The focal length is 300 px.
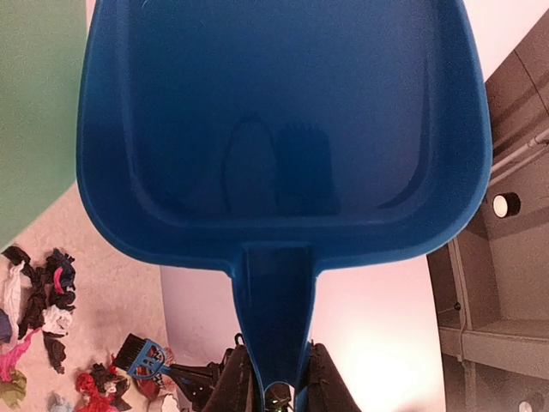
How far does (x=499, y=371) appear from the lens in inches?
96.53

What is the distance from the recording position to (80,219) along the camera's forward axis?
19.81 inches

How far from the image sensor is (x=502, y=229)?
8.924 feet

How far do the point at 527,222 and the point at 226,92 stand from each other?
335.5 centimetres

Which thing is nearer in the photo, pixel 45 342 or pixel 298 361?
pixel 298 361

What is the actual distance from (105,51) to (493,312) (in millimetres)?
3948

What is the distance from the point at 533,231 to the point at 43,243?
135.27 inches

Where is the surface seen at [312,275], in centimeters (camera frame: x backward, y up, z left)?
(-7.0, -1.6, -0.9)

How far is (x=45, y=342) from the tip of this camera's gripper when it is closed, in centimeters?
44.2

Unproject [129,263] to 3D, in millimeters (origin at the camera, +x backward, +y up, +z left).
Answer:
(-708, -147, 373)

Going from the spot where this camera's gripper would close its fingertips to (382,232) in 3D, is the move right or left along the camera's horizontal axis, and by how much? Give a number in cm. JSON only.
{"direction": "right", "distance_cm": 2.9}

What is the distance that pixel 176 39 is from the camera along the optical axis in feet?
0.30

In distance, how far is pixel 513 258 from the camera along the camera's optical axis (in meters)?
2.52

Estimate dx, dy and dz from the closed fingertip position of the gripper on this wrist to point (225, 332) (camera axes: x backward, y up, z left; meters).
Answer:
(-0.847, -0.367, 0.168)

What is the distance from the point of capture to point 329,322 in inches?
37.35

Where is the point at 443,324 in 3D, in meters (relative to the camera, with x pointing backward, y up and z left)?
(-3.166, -1.453, -2.089)

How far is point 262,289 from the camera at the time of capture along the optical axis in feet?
0.25

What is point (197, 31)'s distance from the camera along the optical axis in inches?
3.61

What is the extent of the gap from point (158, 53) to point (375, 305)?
1.03m

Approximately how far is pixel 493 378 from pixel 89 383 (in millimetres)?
3907

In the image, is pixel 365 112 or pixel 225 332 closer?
pixel 365 112

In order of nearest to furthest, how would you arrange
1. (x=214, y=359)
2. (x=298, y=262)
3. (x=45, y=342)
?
(x=298, y=262)
(x=45, y=342)
(x=214, y=359)

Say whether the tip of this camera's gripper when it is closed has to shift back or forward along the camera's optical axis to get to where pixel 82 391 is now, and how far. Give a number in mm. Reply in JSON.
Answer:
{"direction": "forward", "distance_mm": 283}

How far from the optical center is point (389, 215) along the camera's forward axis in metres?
0.09

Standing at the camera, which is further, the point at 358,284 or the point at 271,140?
the point at 358,284

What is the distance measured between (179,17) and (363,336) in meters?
1.04

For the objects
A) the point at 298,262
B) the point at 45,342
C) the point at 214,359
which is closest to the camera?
the point at 298,262
